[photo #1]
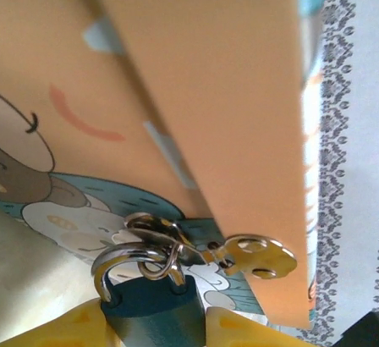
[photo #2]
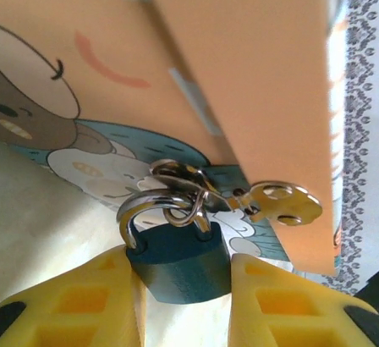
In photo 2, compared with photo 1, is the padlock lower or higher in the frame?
Higher
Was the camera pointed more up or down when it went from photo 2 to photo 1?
Up
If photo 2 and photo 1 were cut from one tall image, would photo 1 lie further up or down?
Up
